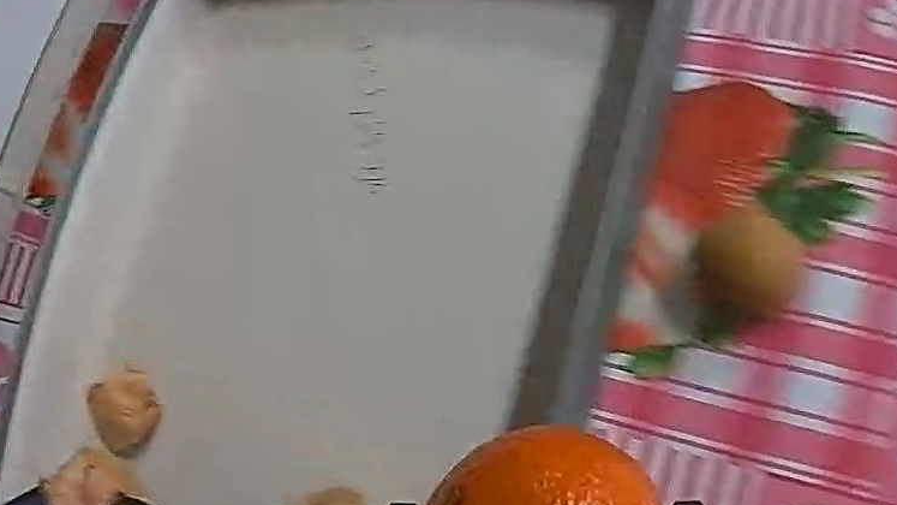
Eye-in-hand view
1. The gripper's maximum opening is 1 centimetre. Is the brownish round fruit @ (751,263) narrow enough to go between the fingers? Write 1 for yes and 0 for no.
0
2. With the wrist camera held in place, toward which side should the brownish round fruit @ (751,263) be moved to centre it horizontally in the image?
left
